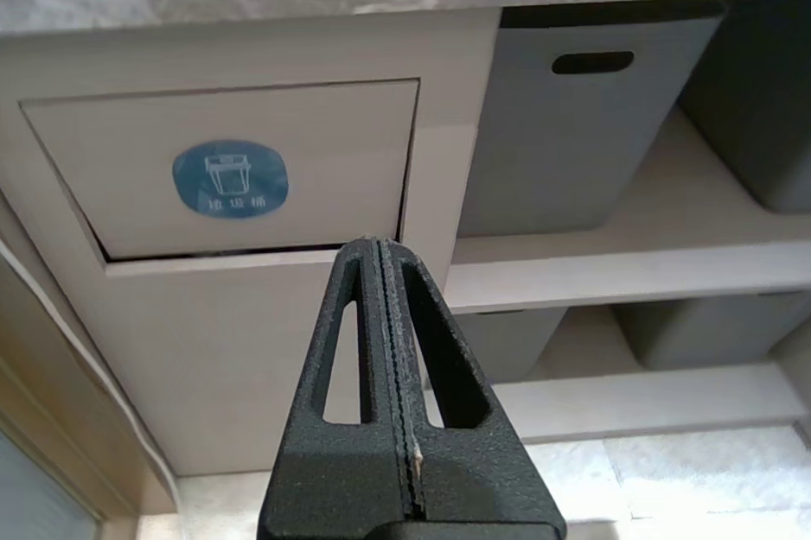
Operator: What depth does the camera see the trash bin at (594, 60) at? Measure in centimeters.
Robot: 54.4 cm
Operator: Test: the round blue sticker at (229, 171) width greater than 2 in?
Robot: Yep
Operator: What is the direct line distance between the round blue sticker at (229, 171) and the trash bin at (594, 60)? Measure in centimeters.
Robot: 37.3 cm
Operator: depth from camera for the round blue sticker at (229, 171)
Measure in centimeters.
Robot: 46.6 cm
